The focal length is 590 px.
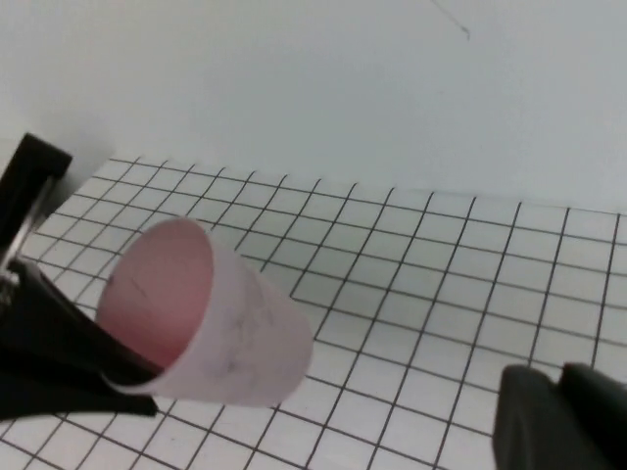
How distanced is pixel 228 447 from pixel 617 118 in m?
0.441

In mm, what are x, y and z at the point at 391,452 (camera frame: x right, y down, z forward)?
(63, 163, 474)

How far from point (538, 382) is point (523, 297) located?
0.472 m

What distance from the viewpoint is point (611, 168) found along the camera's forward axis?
56.7cm

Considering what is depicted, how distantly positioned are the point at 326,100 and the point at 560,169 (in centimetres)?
24.5

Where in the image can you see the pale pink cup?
(211, 317)

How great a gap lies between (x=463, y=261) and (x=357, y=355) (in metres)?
0.148

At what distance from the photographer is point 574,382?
0.106 meters

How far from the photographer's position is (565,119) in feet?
1.791

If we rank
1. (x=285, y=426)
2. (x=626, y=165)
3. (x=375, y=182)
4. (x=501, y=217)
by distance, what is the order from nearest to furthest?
(x=285, y=426)
(x=626, y=165)
(x=501, y=217)
(x=375, y=182)

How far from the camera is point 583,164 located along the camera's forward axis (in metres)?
0.574

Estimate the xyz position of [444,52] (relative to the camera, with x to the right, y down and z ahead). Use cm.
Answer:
(11.9, -17.6, 53.8)

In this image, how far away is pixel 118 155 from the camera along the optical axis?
2.717 ft

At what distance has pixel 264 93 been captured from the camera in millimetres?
650

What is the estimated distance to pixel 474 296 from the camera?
0.562 meters

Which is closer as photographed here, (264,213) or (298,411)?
(298,411)

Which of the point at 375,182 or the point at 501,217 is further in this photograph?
the point at 375,182

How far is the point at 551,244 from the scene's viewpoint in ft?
1.926
